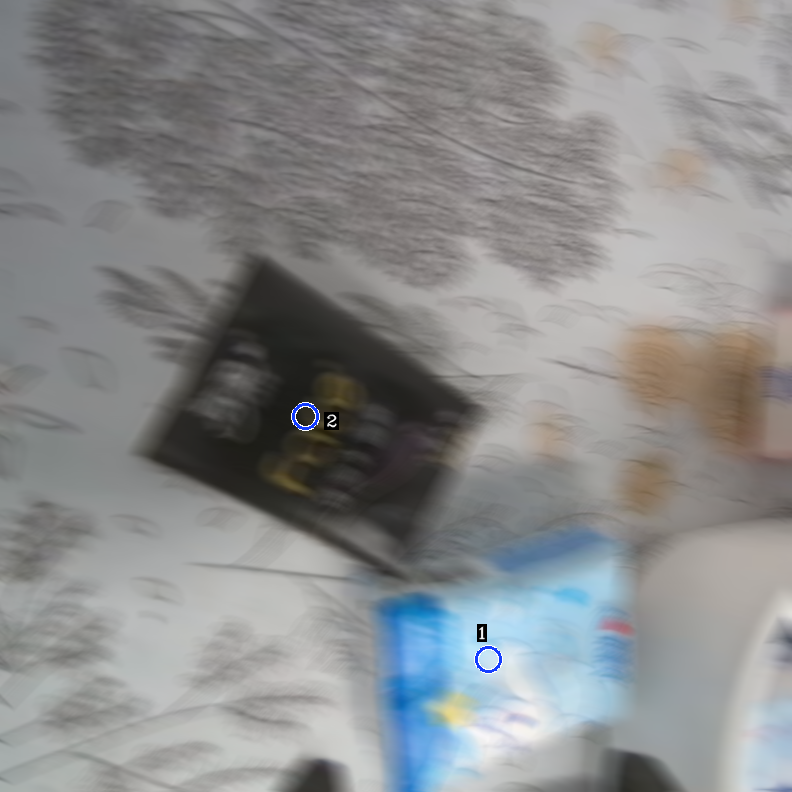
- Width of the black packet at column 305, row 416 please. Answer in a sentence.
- The span of the black packet at column 305, row 416 from edge to edge is 61 millimetres.
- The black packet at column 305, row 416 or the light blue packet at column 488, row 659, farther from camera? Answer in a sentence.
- Out of the black packet at column 305, row 416 and the light blue packet at column 488, row 659, the one further from the camera is the light blue packet.
